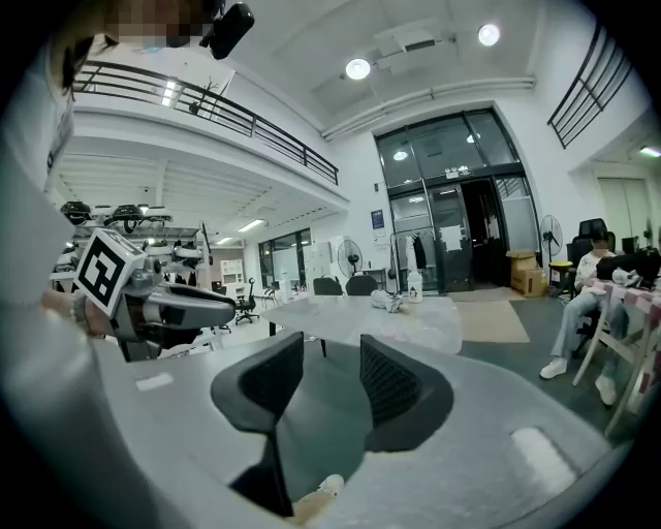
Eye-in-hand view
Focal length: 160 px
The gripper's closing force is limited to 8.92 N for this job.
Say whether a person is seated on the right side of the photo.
Yes, a person is seated on the right side.
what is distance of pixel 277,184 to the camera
~229 cm
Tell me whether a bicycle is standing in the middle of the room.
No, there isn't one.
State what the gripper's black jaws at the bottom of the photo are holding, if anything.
The black jaws are open and don't appear to be holding anything.
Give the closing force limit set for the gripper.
8.92 N
